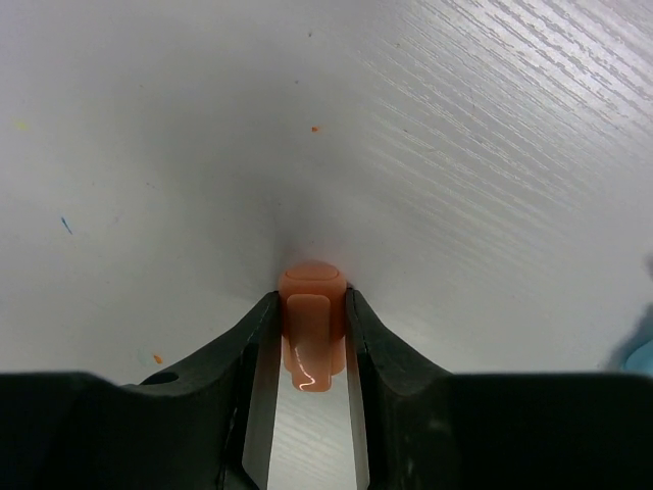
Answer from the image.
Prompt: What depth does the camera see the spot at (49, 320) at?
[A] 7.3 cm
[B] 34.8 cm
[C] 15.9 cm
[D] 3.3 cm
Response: C

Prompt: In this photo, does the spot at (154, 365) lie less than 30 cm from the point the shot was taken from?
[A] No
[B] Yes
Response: B

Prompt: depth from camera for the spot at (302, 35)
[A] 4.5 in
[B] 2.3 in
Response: A

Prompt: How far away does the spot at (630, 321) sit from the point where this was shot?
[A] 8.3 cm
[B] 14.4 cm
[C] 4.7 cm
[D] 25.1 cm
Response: B

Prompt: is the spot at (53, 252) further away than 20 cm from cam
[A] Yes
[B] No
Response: B

